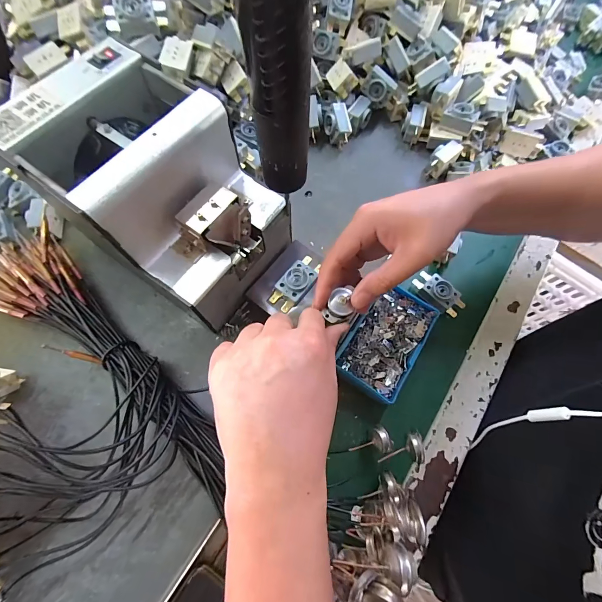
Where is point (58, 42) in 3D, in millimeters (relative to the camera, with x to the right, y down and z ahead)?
(-271, -289, 352)

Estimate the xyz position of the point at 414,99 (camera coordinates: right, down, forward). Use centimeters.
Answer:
(14.5, -25.7, 40.0)

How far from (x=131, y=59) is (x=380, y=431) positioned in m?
0.373

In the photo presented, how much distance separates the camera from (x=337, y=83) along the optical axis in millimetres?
374

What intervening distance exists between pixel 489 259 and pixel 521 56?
0.999ft

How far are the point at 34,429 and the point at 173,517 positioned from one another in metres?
0.147

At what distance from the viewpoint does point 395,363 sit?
0.325 meters

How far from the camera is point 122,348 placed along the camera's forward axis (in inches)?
11.23

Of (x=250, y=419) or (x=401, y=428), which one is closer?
(x=250, y=419)

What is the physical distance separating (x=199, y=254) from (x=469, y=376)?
0.983ft

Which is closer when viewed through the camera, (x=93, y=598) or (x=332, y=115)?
(x=93, y=598)

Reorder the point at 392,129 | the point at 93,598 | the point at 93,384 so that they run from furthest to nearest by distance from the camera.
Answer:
the point at 392,129, the point at 93,384, the point at 93,598

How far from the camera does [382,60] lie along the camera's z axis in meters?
0.388

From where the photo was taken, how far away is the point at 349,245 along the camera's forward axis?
0.782 ft

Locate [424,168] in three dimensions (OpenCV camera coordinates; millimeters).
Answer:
(153, -164, 389)

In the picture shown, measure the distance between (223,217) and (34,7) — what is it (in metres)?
0.366

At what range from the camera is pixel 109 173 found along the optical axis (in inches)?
7.83

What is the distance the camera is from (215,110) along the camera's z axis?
0.229 meters

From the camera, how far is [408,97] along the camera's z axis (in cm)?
40.3

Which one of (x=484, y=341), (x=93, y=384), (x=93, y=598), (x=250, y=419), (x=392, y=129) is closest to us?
(x=250, y=419)

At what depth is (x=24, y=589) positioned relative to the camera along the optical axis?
9.58 inches

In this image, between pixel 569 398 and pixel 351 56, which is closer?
pixel 569 398

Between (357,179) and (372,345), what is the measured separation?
20.0 cm
